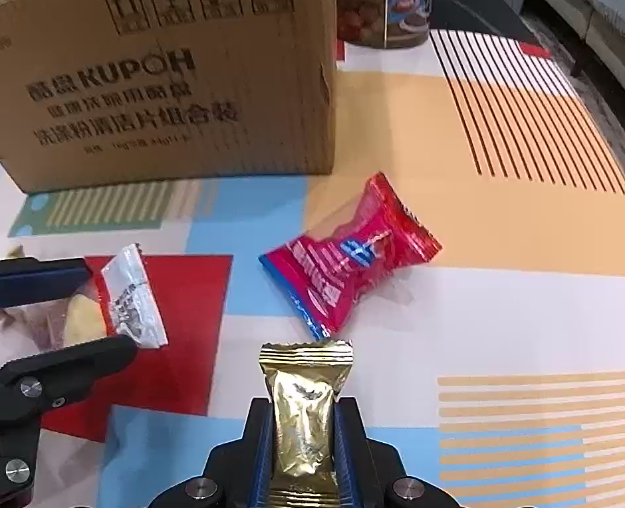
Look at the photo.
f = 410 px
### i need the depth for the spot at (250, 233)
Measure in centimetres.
22.2 centimetres, roughly.

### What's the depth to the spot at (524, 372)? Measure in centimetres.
The depth is 16.8 centimetres.

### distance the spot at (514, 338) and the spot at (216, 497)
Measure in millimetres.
My estimate is 161 millimetres.

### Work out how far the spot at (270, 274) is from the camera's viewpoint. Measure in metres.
Close to 0.206 metres.

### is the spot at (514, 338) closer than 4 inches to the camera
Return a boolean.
False

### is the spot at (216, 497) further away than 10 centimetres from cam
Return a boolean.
False

